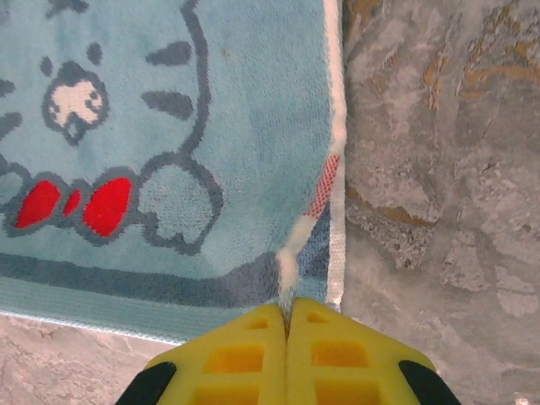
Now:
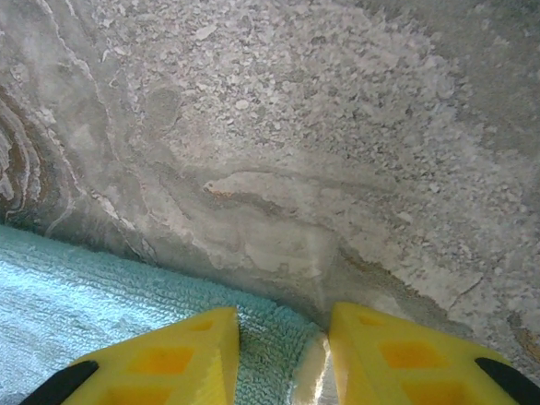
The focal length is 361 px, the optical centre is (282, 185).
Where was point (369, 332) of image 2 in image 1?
on the gripper
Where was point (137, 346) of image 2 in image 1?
on the gripper
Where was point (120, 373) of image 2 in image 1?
on the gripper
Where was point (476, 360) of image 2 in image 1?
on the gripper
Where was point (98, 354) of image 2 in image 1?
on the gripper
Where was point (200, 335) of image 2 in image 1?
on the gripper
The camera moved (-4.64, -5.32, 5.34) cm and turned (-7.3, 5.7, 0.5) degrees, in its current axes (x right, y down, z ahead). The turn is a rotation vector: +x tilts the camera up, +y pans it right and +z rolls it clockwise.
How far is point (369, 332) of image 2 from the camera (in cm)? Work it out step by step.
In image 1: it moves with the camera, so can't triangulate
Depth ≈ 7.4 cm
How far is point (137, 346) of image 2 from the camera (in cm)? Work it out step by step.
In image 1: it moves with the camera, so can't triangulate
Depth ≈ 7.0 cm
